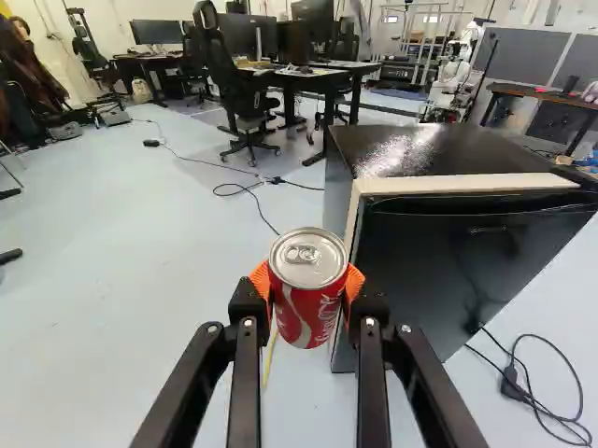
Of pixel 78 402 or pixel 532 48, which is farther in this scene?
pixel 532 48

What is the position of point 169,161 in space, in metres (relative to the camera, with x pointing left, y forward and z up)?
(1.457, 2.345, 0.755)

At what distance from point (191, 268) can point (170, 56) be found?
420.3cm

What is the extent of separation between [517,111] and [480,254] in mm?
3379

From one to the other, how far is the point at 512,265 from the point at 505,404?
0.704 meters

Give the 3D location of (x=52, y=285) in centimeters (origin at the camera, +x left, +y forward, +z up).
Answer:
(136.7, 115.5, -27.8)

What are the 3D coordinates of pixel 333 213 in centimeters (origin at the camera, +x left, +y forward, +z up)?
(-7.4, 64.9, 5.8)

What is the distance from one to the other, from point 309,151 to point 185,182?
136.4cm

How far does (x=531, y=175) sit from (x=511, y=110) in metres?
3.280

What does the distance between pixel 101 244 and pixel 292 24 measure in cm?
243.3

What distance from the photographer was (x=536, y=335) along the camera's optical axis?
993 millimetres

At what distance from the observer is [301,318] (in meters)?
0.170

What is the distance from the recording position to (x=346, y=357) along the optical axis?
2.595 ft

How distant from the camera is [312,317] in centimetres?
16.8

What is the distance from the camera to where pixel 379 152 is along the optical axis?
0.523 metres

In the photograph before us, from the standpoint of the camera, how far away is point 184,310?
3.475 feet

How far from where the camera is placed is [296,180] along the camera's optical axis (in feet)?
6.725

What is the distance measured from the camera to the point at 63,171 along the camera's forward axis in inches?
86.58

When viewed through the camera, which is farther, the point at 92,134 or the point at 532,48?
the point at 92,134

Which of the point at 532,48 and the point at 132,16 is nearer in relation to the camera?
the point at 532,48

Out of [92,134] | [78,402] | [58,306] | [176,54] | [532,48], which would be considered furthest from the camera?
[176,54]

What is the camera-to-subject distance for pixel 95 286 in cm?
115.7

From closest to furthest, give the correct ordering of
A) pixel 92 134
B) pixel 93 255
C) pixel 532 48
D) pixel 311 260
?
1. pixel 311 260
2. pixel 93 255
3. pixel 532 48
4. pixel 92 134
